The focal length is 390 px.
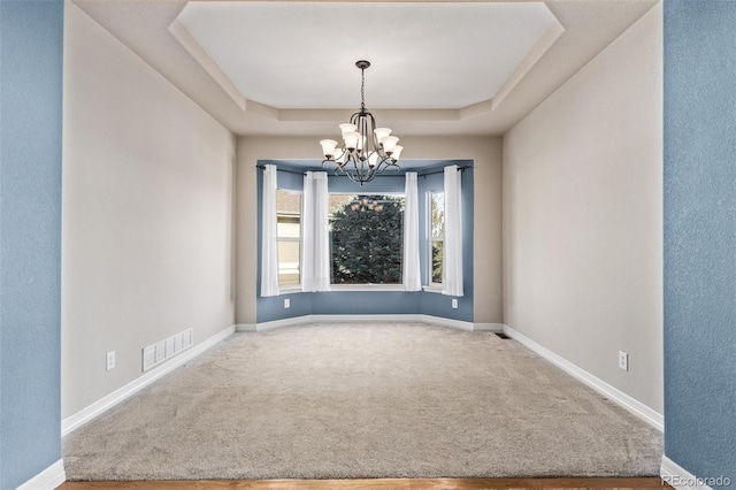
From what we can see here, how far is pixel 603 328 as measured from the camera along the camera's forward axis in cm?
294

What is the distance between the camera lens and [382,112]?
4.43m

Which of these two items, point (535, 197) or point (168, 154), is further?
point (535, 197)

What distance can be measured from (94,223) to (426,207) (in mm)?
4308

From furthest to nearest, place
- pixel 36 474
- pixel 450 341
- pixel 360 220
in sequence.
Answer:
1. pixel 360 220
2. pixel 450 341
3. pixel 36 474

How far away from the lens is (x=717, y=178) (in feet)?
5.49

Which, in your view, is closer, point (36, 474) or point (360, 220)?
point (36, 474)

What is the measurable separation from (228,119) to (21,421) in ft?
11.6

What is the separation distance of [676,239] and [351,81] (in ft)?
9.53

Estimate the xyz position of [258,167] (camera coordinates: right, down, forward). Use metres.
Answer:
(-1.47, -1.04, 5.18)

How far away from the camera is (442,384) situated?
3127 mm

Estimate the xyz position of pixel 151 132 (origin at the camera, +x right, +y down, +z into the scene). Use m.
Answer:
(-1.80, -0.93, 3.21)

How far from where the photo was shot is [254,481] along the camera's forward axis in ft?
6.15

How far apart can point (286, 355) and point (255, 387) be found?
35.6 inches

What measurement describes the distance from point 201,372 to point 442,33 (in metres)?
3.44

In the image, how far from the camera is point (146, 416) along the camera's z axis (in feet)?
8.34

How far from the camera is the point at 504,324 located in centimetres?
509

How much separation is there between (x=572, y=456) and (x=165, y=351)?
3163mm

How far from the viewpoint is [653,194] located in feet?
7.92

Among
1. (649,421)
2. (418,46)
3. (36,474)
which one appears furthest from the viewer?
(418,46)

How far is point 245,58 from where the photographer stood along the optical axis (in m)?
3.28

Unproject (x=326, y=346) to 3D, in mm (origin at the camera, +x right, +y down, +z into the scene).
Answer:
(-473, 1147, 4367)

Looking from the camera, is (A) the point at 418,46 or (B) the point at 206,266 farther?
(B) the point at 206,266
